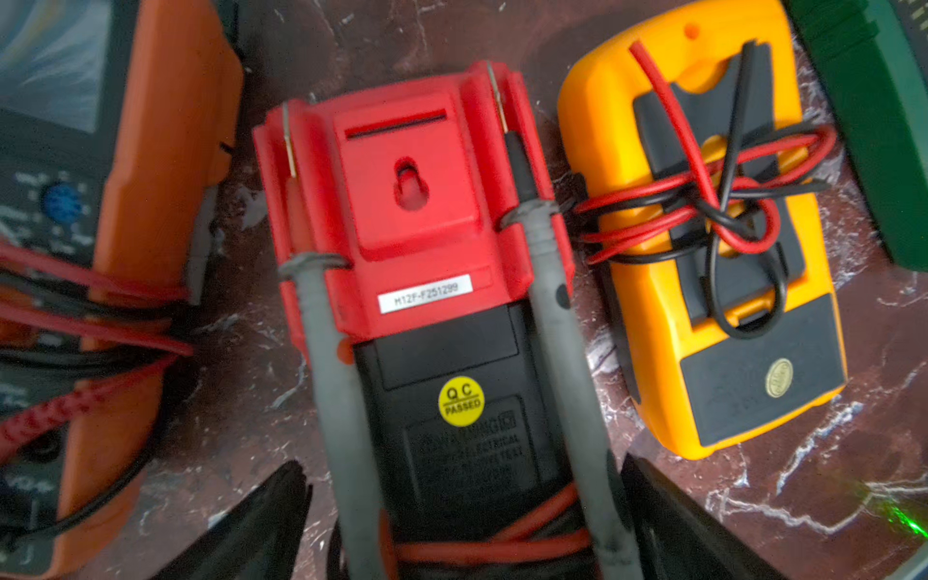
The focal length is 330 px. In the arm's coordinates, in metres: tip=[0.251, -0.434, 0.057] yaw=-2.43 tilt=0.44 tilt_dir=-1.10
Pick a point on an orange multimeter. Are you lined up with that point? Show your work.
Orange multimeter: pixel (717, 383)
Going straight down, the gripper lands at: (463, 472)
Gap right in the picture ~ 0.088 m
Gap up in the picture ~ 0.019 m
Picture right, in the arm's axes = (cos(yaw), sin(yaw)) = (cos(-2.43), sin(-2.43)) = (-0.757, -0.653)
Picture up, in the arm's axes = (-sin(yaw), cos(yaw)) = (0.653, -0.757)
Move = gap right * picture right + gap up * picture up = 0.088 * (-0.757, -0.653) + 0.019 * (0.653, -0.757) = (-0.054, -0.072) m
Target = tip + move = (0.251, -0.434) + (-0.054, -0.072) = (0.197, -0.506) m
Distance to move = sqrt((-0.054)**2 + (-0.072)**2) = 0.090 m
Lined up (within 0.02 m)? 0.090 >= 0.02, so no
